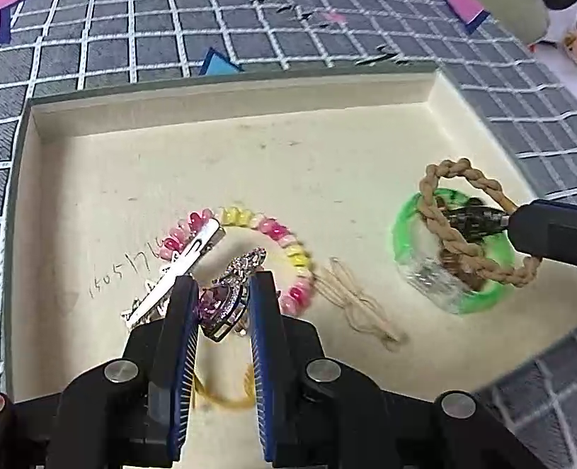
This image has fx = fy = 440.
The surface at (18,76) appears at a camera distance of 26.8 centimetres.
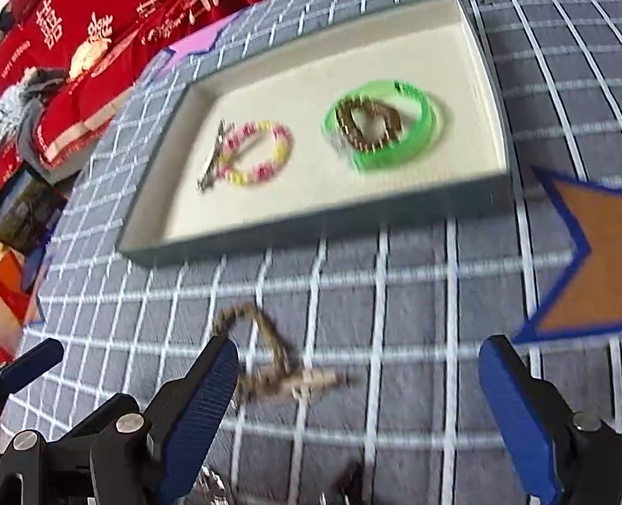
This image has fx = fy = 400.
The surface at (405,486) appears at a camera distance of 15.6 centimetres.
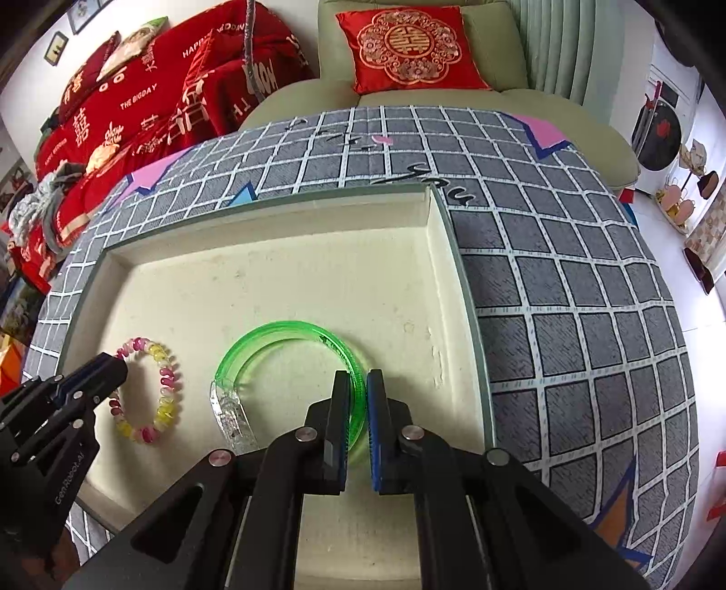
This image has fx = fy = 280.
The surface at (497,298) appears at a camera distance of 14.7 centimetres.
